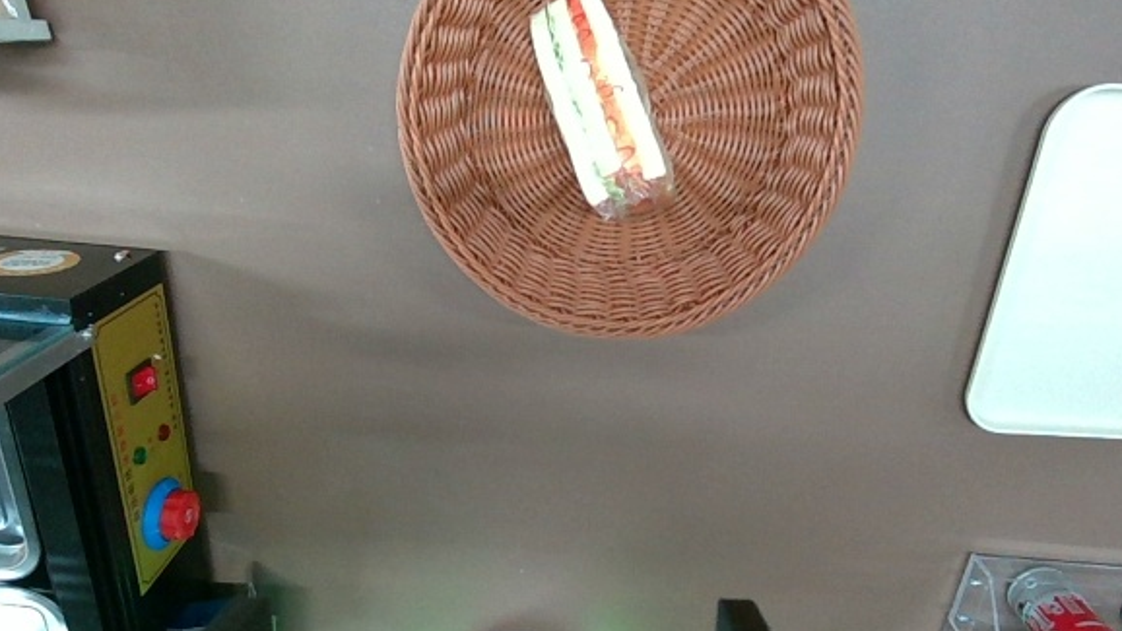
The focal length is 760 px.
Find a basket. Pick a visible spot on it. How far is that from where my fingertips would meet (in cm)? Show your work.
Where the fingertips would meet: pixel (500, 610), depth ≈ 16.3 cm
Basket: pixel (726, 0), depth ≈ 48.2 cm
Ahead = object depth - fingertip depth = 48.2 - 16.3 = 31.9 cm
Right of the fingertips ≈ 12.2 cm
Down from the fingertips ≈ -28.9 cm
Straight-line distance = √(ahead² + right² + down²) = √(31.9² + 12.2² + (-28.9)²) = 44.7 cm
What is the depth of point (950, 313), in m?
0.58
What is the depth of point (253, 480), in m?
0.67
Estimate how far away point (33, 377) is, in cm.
44.4
